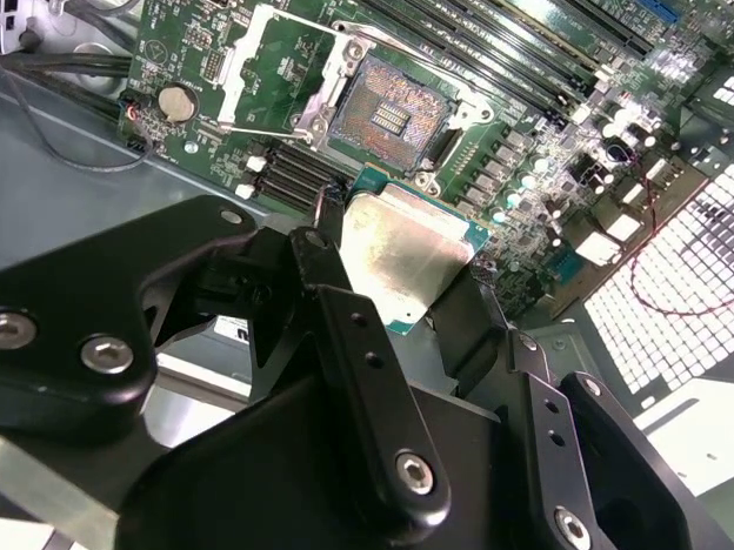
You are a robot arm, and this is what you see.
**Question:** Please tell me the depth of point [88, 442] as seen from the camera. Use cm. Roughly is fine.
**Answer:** 6

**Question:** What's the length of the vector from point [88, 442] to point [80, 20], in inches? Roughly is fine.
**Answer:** 11

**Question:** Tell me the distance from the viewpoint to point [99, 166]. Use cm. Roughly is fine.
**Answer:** 26

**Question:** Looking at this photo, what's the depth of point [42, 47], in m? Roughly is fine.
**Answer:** 0.27

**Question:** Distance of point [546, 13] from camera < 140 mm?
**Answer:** no

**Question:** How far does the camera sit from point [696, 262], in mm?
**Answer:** 239

